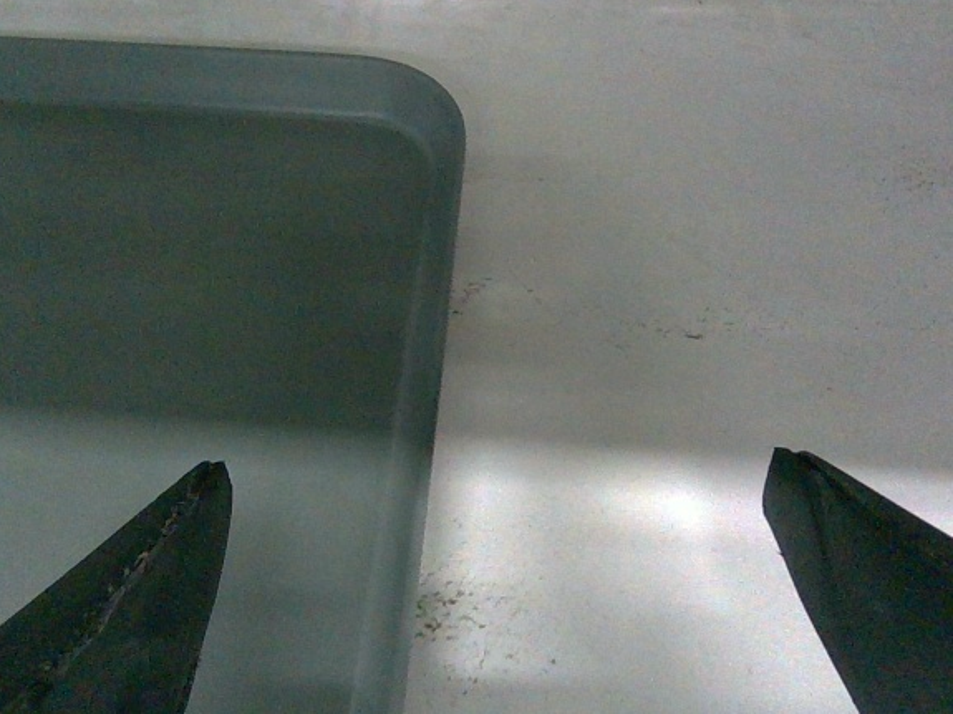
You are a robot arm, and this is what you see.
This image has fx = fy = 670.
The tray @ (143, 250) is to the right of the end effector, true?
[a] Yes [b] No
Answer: [b]
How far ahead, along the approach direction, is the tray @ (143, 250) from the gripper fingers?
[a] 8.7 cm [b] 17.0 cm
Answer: [a]
